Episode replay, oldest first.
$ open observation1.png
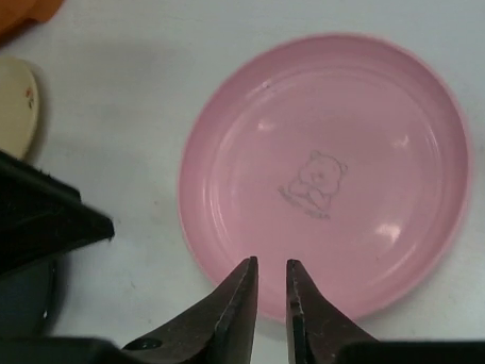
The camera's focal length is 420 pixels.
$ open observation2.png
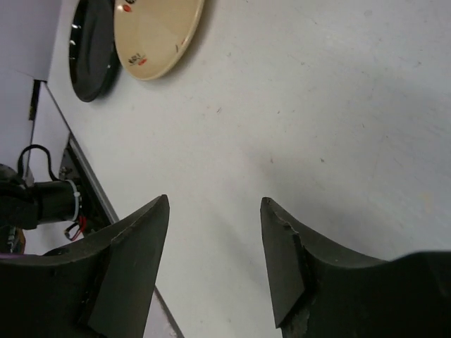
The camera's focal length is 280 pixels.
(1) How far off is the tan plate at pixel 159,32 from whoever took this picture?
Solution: 28.2 centimetres
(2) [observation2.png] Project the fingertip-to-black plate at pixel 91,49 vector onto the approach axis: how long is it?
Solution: 29.8 centimetres
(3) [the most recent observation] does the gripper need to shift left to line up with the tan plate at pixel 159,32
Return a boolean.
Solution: true
